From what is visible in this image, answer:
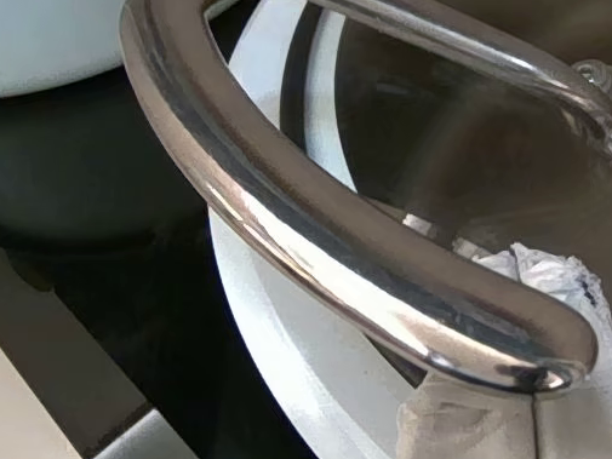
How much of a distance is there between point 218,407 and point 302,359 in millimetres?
154

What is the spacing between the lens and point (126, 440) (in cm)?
29.6

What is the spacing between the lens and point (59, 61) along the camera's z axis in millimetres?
455

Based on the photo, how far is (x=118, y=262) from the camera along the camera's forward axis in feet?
1.200

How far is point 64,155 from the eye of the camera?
0.434 m

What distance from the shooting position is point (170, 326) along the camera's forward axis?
0.329m

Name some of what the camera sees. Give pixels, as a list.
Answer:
- handle (309, 229)

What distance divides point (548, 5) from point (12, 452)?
0.851ft

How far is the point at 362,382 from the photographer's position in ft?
0.466

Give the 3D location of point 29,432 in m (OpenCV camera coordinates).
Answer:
(-0.102, 0.078, 0.313)

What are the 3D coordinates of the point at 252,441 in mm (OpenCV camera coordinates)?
(-18, 75, 278)

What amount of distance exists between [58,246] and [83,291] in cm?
3.6

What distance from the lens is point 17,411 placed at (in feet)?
1.060

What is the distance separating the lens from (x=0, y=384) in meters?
0.335
